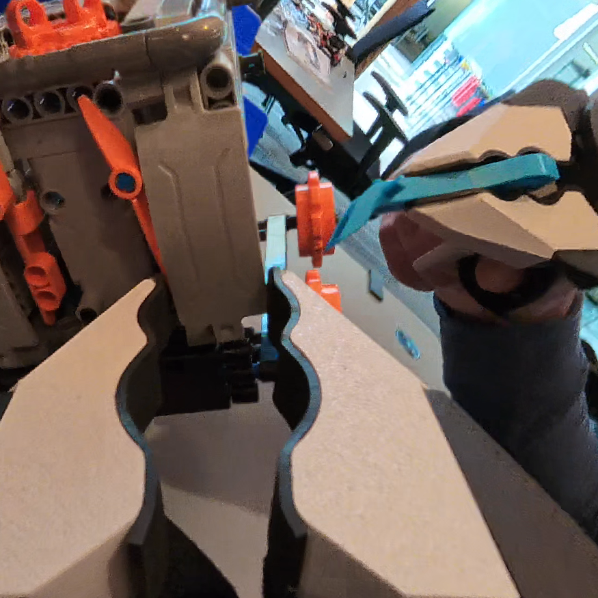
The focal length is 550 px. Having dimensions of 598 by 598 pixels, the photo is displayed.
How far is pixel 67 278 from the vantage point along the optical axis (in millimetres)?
143

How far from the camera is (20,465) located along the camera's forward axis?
0.07 m

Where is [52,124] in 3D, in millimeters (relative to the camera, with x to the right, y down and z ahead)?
(-58, -40, 123)

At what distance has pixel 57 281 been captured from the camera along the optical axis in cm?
13.4

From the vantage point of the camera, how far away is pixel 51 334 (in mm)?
140

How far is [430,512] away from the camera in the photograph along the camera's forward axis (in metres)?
0.07

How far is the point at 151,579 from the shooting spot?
71mm

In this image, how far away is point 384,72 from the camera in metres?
5.28

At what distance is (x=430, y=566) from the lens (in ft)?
0.22

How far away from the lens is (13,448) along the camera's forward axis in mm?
75

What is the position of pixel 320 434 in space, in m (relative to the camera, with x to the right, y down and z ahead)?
(0.003, 0.021, 0.085)
